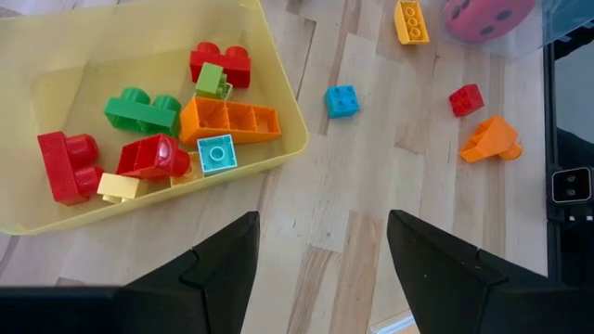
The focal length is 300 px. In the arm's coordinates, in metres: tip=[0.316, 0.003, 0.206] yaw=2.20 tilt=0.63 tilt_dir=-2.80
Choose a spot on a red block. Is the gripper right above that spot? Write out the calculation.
Red block: pixel (69, 152)
Going straight down, the gripper lands at: (267, 238)
Offset right in the picture ≈ -0.190 m
Offset up in the picture ≈ 0.076 m
Picture right, in the arm's axes = (cos(yaw), sin(yaw)) = (cos(2.20), sin(2.20)) = (-0.589, 0.808)
Picture up, in the arm's axes = (-sin(yaw), cos(yaw)) = (-0.808, -0.589)
Move = offset right × picture right + offset up × picture up = -0.190 × (-0.589, 0.808) + 0.076 × (-0.808, -0.589) = (0.051, -0.198) m
New position = tip + move = (0.316, 0.003) + (0.051, -0.198) = (0.367, -0.195) m
Length of the move = √(0.051² + (-0.198)²) = 0.204 m
Lined up (within 0.02 m)? 0.204 ≥ 0.02, so no
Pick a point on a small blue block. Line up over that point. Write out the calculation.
Small blue block: pixel (215, 147)
Going straight down, the gripper lands at: (267, 238)
Offset right in the picture ≈ -0.056 m
Offset up in the picture ≈ 0.084 m
Picture right, in the arm's axes = (cos(yaw), sin(yaw)) = (cos(2.20), sin(2.20)) = (-0.589, 0.808)
Picture up, in the arm's axes = (-sin(yaw), cos(yaw)) = (-0.808, -0.589)
Move = offset right × picture right + offset up × picture up = -0.056 × (-0.589, 0.808) + 0.084 × (-0.808, -0.589) = (-0.035, -0.095) m
New position = tip + move = (0.316, 0.003) + (-0.035, -0.095) = (0.281, -0.092) m
Length of the move = √((-0.035)² + (-0.095)²) = 0.101 m
Already lined up (within 0.02 m)? 0.101 ≥ 0.02, so no
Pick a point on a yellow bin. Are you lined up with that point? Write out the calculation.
Yellow bin: pixel (79, 54)
Going straight down, the gripper lands at: (267, 238)
Offset right in the picture ≈ -0.208 m
Offset up in the picture ≈ 0.191 m
Picture right, in the arm's axes = (cos(yaw), sin(yaw)) = (cos(2.20), sin(2.20)) = (-0.589, 0.808)
Picture up, in the arm's axes = (-sin(yaw), cos(yaw)) = (-0.808, -0.589)
Move = offset right × picture right + offset up × picture up = -0.208 × (-0.589, 0.808) + 0.191 × (-0.808, -0.589) = (-0.032, -0.281) m
New position = tip + move = (0.316, 0.003) + (-0.032, -0.281) = (0.284, -0.278) m
Length of the move = √((-0.032)² + (-0.281)²) = 0.283 m
Lined up (within 0.02 m)? 0.283 ≥ 0.02, so no
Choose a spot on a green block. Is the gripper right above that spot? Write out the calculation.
Green block: pixel (135, 116)
Going straight down, the gripper lands at: (267, 238)
Offset right in the picture ≈ -0.135 m
Offset up in the picture ≈ 0.113 m
Picture right, in the arm's axes = (cos(yaw), sin(yaw)) = (cos(2.20), sin(2.20)) = (-0.589, 0.808)
Picture up, in the arm's axes = (-sin(yaw), cos(yaw)) = (-0.808, -0.589)
Move = offset right × picture right + offset up × picture up = -0.135 × (-0.589, 0.808) + 0.113 × (-0.808, -0.589) = (-0.012, -0.176) m
New position = tip + move = (0.316, 0.003) + (-0.012, -0.176) = (0.304, -0.173) m
Length of the move = √((-0.012)² + (-0.176)²) = 0.176 m
Lined up (within 0.02 m)? 0.176 ≥ 0.02, so no
